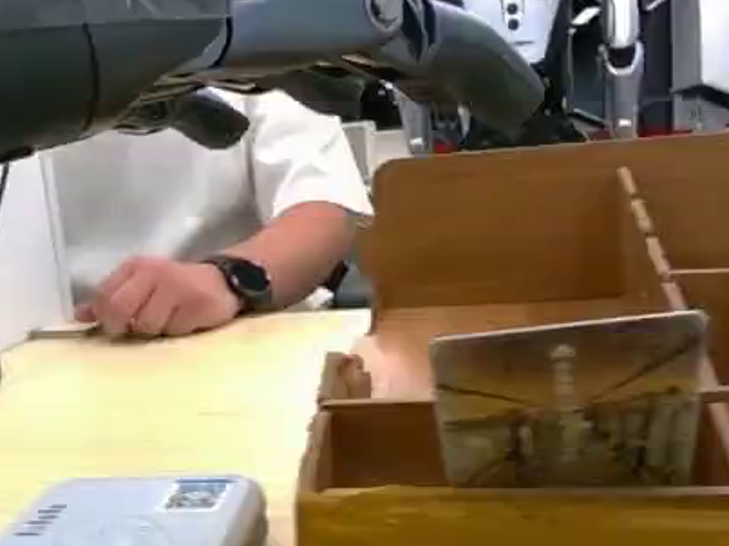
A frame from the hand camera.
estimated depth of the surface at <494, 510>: 0.166 m
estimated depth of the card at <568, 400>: 0.163 m
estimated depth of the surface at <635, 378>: 0.159 m
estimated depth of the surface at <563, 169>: 0.301 m
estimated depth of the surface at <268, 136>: 0.901 m
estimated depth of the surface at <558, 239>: 0.307 m
